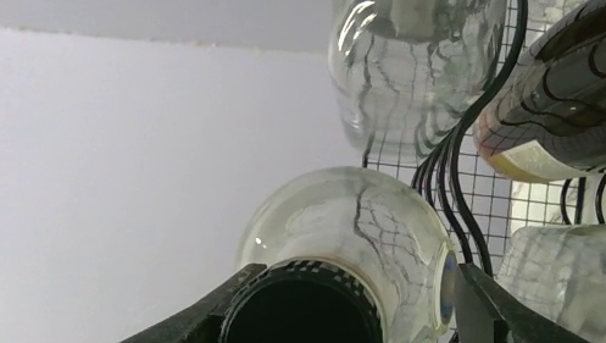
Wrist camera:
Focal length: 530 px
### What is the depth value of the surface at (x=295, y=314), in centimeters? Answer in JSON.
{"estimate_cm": 9.4}

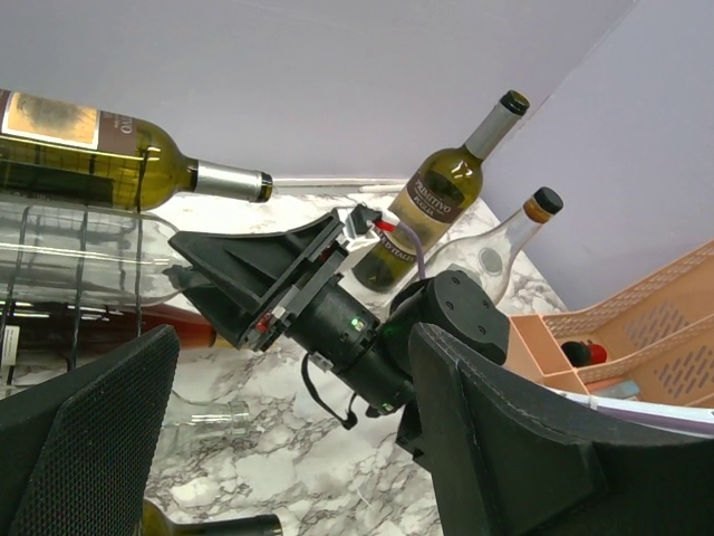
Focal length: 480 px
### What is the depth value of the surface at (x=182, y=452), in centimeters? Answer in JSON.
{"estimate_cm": 40.5}

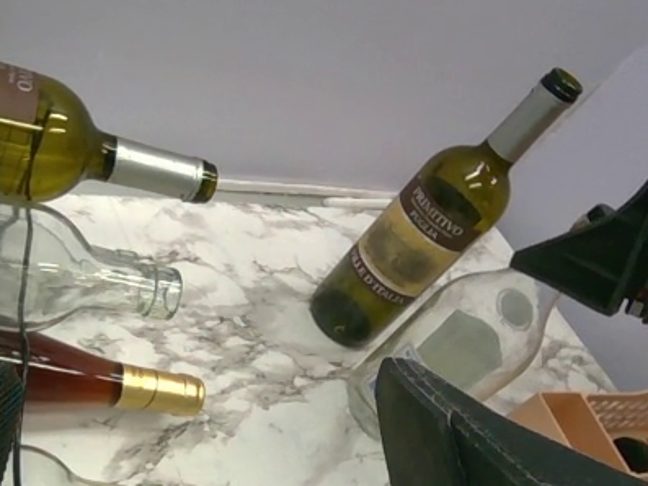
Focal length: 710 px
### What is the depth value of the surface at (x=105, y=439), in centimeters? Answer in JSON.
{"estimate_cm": 45.8}

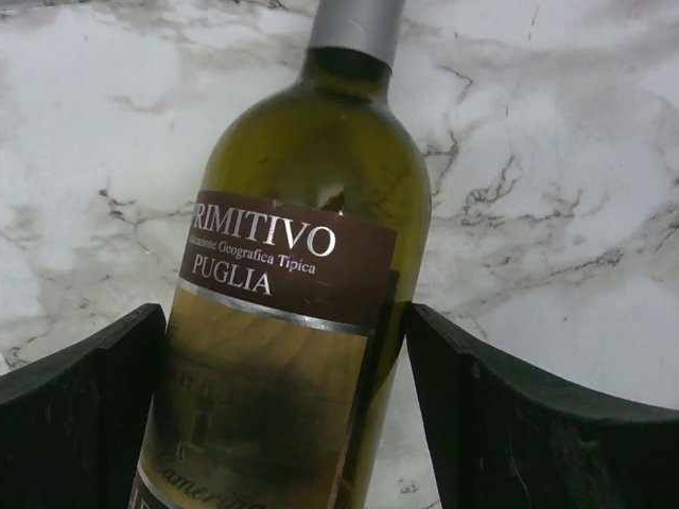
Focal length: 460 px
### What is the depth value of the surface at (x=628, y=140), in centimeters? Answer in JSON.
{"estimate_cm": 20.2}

